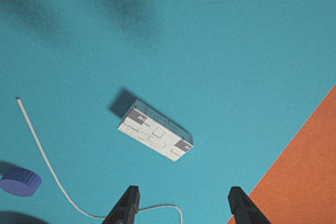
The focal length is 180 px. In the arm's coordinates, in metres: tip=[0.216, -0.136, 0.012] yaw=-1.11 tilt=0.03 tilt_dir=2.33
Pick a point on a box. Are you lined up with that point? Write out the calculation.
Box: at (155, 131)
Going straight down, the gripper lands at: (183, 113)
Gap right in the picture ~ -0.034 m
Gap up in the picture ~ -0.014 m
Picture right, in the arm's axes = (cos(yaw), sin(yaw)) = (cos(-1.11), sin(-1.11)) = (0.445, -0.896)
Picture up, in the arm's axes = (-sin(yaw), cos(yaw)) = (0.896, 0.445)
Move = gap right * picture right + gap up * picture up = -0.034 * (0.445, -0.896) + (-0.014) * (0.896, 0.445) = (-0.028, 0.024) m
New position = tip + move = (0.216, -0.136) + (-0.028, 0.024) = (0.188, -0.112) m
Length of the move = sqrt((-0.028)**2 + 0.024**2) = 0.037 m
Lined up (within 0.02 m)? 0.037 >= 0.02, so no
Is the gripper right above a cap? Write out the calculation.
Cap: at (20, 182)
Going straight down, the gripper lands at: (183, 113)
Gap right in the picture ~ -0.256 m
Gap up in the picture ~ -0.127 m
Picture right, in the arm's axes = (cos(yaw), sin(yaw)) = (cos(-1.11), sin(-1.11)) = (0.445, -0.896)
Picture up, in the arm's axes = (-sin(yaw), cos(yaw)) = (0.896, 0.445)
Move = gap right * picture right + gap up * picture up = -0.256 * (0.445, -0.896) + (-0.127) * (0.896, 0.445) = (-0.228, 0.173) m
New position = tip + move = (0.216, -0.136) + (-0.228, 0.173) = (-0.012, 0.037) m
Length of the move = sqrt((-0.228)**2 + 0.173**2) = 0.286 m
Lined up (within 0.02 m)? 0.286 >= 0.02, so no
